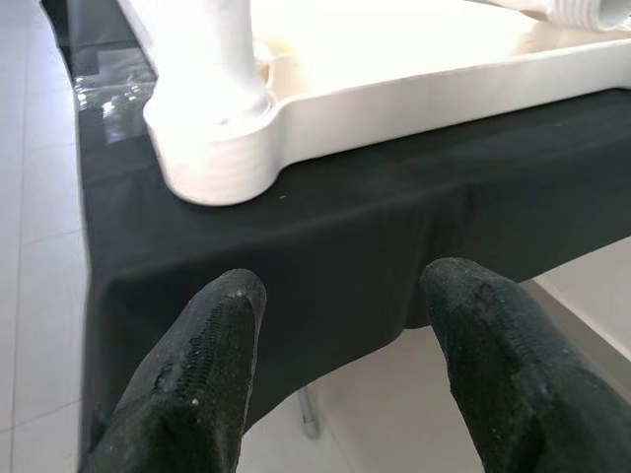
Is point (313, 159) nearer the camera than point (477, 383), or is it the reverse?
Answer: Point (477, 383)
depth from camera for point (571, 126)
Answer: 10.8 in
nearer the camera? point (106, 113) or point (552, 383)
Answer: Point (552, 383)
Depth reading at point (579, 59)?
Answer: 11.1 in
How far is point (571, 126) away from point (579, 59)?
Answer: 2.0 in
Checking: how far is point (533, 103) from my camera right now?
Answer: 11.5 in
